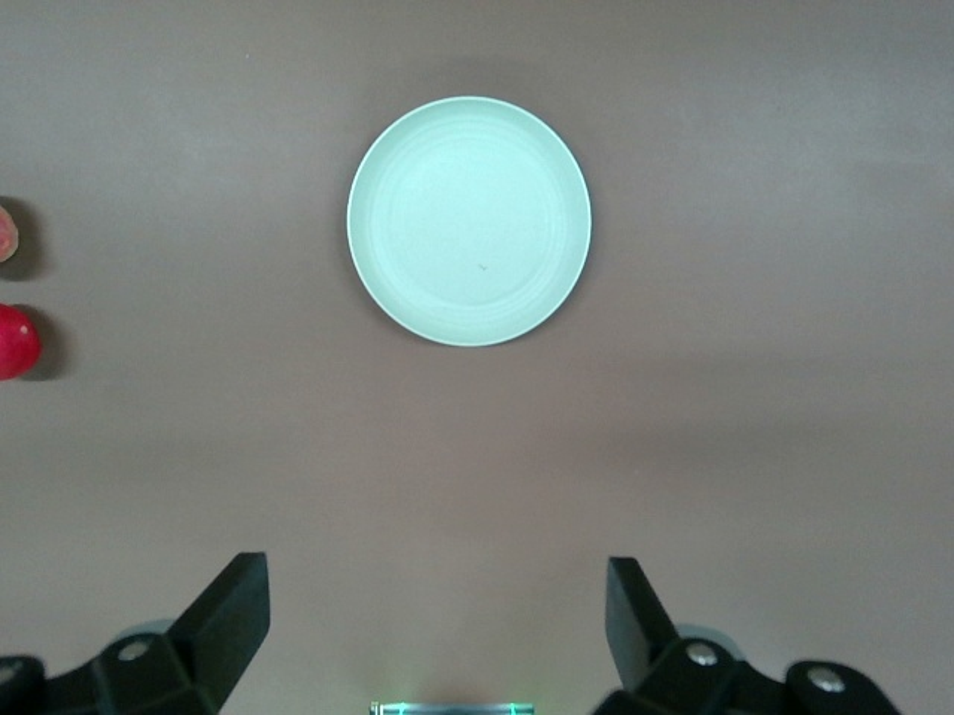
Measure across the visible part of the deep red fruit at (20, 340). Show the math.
Real size ≈ 5.9 cm
Edges: (20, 312), (20, 374)
Size in pixels = 374 - 312 = 62 px
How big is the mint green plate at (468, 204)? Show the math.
Real size ≈ 22.9 cm
Edges: (468, 97), (468, 344)
Size in pixels = 344 - 97 = 247 px
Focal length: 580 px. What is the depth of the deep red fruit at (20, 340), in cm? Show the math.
Depth = focal length * real size / size in pixels = 580 * 5.9 / 62 = 55.2 cm
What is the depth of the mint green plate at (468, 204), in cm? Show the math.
Depth = focal length * real size / size in pixels = 580 * 22.9 / 247 = 53.8 cm
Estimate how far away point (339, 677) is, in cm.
67.5
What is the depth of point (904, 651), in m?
0.686
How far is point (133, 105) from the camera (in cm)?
52.6
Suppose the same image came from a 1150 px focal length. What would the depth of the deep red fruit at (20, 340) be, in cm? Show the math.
Depth = focal length * real size / size in pixels = 1150 * 5.9 / 62 = 109.4 cm
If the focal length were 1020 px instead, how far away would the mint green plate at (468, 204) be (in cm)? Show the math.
Depth = focal length * real size / size in pixels = 1020 * 22.9 / 247 = 94.6 cm
